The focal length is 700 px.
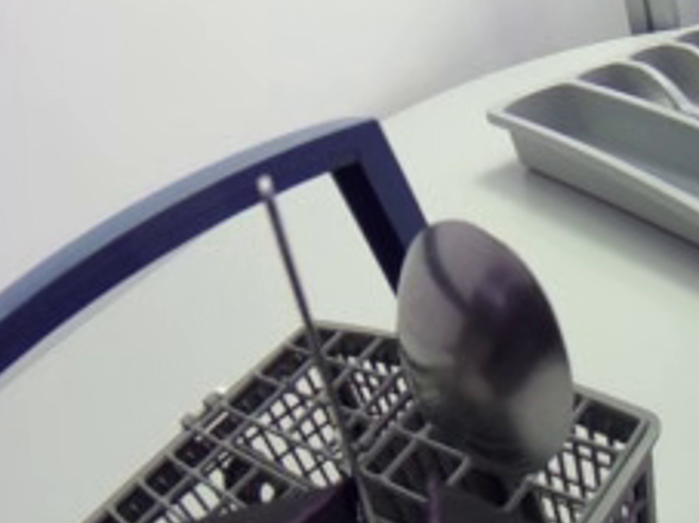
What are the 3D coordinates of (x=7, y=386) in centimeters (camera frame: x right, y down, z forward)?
(-33.6, 11.4, 61.6)

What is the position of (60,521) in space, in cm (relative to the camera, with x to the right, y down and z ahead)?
(-19.8, 16.8, 41.6)

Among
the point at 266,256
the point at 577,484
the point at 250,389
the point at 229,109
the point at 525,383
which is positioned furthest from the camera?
the point at 229,109

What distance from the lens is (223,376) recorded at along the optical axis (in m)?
0.49

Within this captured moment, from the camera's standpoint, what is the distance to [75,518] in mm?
412

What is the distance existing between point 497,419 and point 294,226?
564 millimetres

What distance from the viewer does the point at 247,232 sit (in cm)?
70.1

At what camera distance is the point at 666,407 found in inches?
12.58

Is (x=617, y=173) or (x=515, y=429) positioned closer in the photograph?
(x=515, y=429)

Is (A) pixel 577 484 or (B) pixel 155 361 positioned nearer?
(A) pixel 577 484

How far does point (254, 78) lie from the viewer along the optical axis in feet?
2.54

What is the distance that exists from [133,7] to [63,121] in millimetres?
138

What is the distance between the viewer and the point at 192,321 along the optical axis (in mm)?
581

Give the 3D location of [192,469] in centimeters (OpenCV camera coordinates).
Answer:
(-5.4, 6.9, 22.3)

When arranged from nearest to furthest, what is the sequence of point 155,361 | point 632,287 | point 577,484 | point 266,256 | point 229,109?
point 577,484 → point 632,287 → point 155,361 → point 266,256 → point 229,109

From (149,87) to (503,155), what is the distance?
370 mm

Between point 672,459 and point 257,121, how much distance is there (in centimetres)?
61.4

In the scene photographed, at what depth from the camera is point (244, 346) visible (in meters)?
0.52

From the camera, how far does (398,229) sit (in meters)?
0.19

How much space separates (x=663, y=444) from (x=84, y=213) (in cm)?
58.2

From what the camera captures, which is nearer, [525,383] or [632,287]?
[525,383]

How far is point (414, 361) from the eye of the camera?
0.13m

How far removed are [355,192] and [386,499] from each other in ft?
0.28
